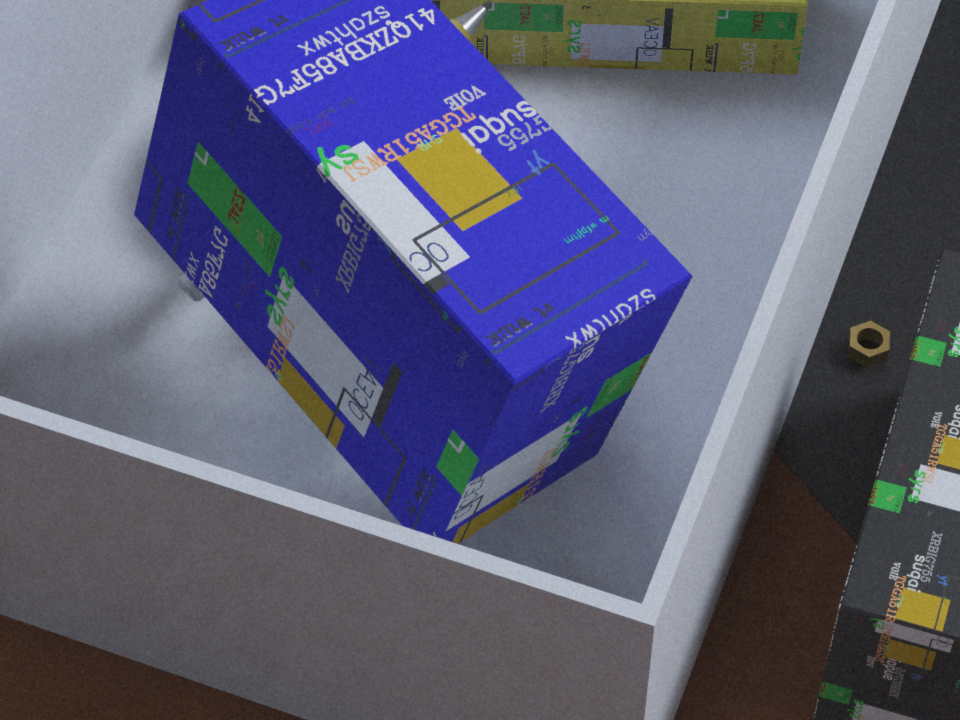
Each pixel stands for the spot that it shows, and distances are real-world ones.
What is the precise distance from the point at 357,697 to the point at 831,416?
190 mm

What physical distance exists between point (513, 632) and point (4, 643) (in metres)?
0.187

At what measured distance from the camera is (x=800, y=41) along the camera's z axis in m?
0.873

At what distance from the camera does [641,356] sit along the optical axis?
69.8 cm

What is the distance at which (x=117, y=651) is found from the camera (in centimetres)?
75.4

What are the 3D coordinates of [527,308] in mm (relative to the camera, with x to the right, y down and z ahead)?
(12, -13, 652)

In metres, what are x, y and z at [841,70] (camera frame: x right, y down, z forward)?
(0.129, -0.103, 0.889)

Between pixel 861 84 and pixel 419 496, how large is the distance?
17.8cm

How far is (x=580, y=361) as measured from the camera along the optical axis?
662 millimetres

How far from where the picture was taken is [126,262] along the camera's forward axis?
839mm

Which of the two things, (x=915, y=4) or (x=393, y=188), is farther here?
(x=915, y=4)

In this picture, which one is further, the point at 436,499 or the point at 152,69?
the point at 152,69

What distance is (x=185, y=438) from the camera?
798 millimetres

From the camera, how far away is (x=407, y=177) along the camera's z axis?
0.667 meters

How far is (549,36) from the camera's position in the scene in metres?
0.877

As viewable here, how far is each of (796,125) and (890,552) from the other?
229mm

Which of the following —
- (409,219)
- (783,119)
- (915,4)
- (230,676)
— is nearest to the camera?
(409,219)

